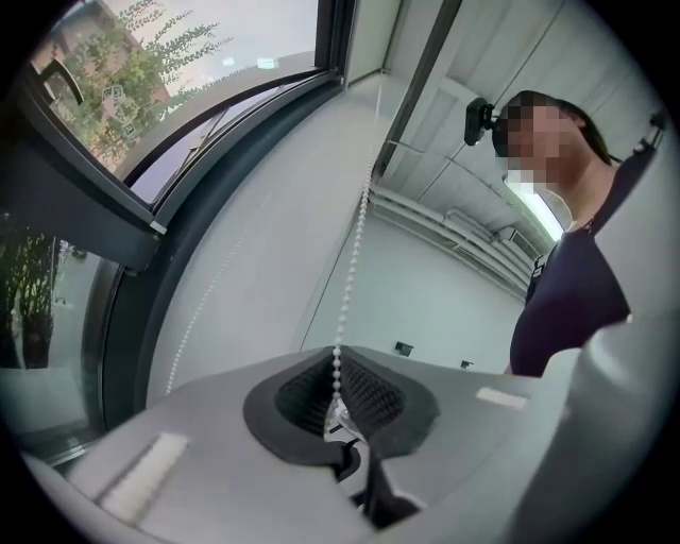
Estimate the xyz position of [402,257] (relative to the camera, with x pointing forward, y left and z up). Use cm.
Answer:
(203.4, -88.1, 15.4)

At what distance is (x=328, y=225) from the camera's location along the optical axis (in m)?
0.266

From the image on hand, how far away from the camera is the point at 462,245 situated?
6.225 ft

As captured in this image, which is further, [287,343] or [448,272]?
[448,272]

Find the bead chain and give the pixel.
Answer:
(356, 248)

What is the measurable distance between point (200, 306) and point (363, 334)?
1756 millimetres

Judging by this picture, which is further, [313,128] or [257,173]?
[313,128]

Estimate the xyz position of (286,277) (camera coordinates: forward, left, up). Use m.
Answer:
(0.237, 0.075, -0.013)

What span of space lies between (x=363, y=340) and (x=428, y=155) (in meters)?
2.141

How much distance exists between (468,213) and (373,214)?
1.344 metres

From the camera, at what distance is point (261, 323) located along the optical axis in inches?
8.53

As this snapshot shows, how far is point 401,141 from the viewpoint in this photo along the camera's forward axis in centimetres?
120.6

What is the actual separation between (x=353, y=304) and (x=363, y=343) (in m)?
0.468

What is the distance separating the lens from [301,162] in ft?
0.993

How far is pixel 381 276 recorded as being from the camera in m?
1.935

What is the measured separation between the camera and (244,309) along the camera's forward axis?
219 millimetres

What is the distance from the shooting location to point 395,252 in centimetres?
203.9

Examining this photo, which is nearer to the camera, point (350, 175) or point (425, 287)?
point (350, 175)
